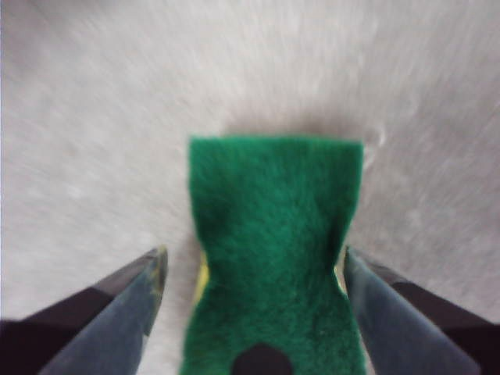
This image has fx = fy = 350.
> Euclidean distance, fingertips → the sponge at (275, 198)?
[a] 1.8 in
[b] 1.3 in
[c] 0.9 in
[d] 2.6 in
[c]
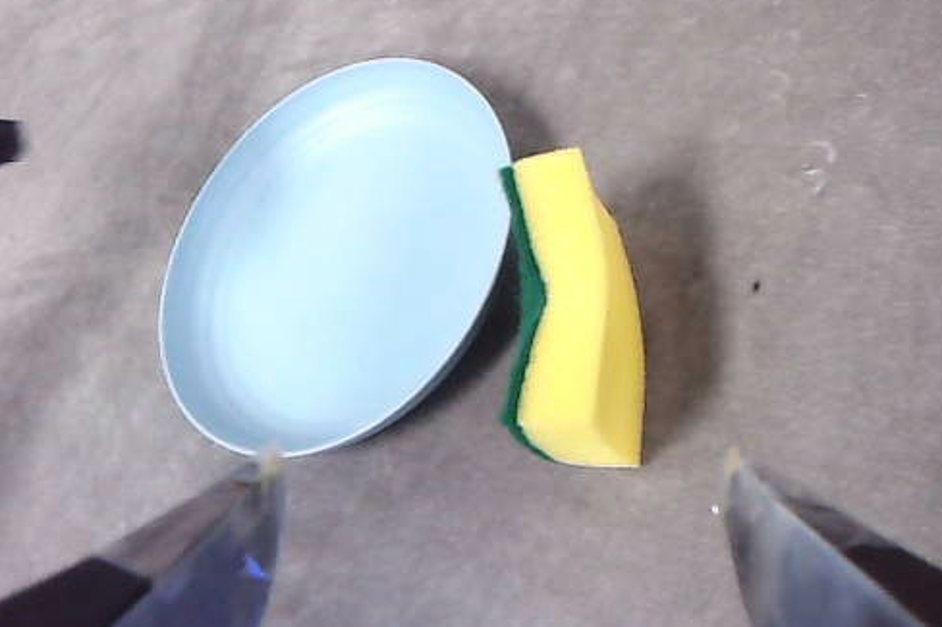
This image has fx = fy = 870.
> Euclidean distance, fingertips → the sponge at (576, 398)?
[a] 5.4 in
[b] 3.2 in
[a]
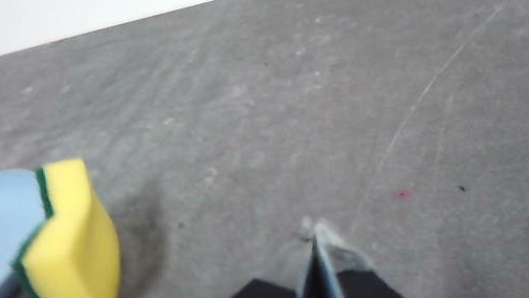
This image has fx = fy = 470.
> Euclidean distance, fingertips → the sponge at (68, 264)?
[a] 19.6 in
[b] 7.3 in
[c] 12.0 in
[b]
